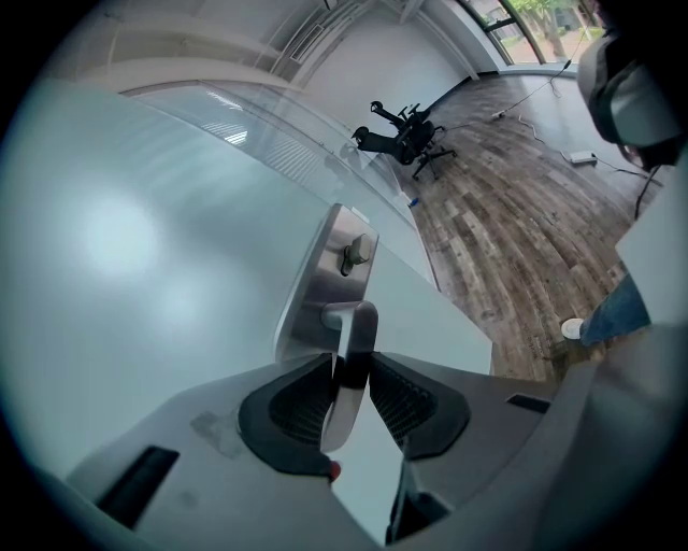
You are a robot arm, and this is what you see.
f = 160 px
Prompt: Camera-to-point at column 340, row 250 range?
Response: 0.5 feet

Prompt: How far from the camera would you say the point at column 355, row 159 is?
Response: 4.8 feet

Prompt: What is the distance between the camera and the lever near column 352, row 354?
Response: 0.3 feet

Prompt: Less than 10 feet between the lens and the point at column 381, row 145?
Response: yes

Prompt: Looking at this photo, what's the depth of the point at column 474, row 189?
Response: 3.8 feet

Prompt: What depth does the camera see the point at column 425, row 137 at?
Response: 4.6 feet

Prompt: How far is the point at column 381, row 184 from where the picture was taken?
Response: 5.3 feet

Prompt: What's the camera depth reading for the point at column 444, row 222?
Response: 4.4 feet

